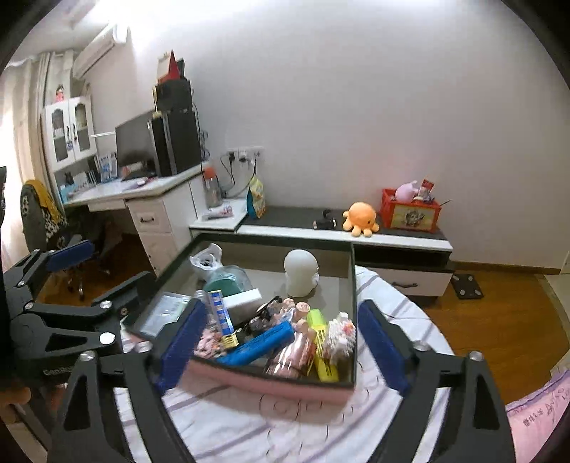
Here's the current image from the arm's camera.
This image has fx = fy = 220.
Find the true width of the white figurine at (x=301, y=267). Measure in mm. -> About 44 mm
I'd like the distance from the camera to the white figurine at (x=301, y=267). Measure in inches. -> About 11.4 in
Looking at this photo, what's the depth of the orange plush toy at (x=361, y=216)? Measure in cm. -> About 101.1 cm
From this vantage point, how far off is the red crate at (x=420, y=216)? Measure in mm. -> About 996 mm
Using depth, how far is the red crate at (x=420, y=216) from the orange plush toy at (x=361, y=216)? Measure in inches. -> About 14.1 in
